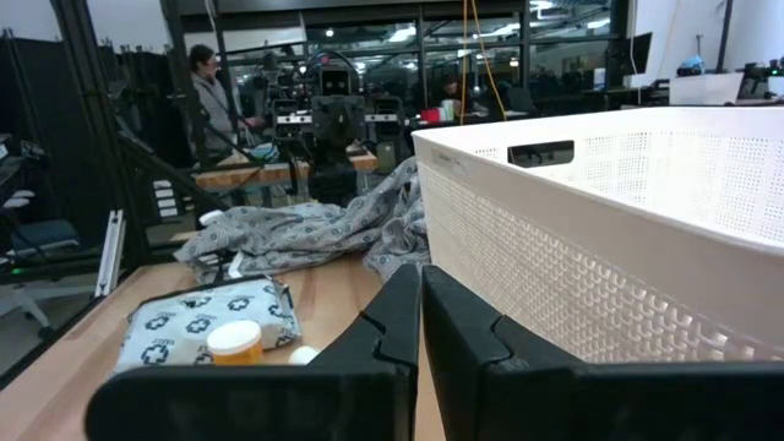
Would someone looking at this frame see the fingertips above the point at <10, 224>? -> no
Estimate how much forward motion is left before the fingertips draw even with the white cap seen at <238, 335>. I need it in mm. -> 195mm
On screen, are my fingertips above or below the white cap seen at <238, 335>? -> above
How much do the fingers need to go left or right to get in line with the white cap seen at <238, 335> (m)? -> left: 0.14m
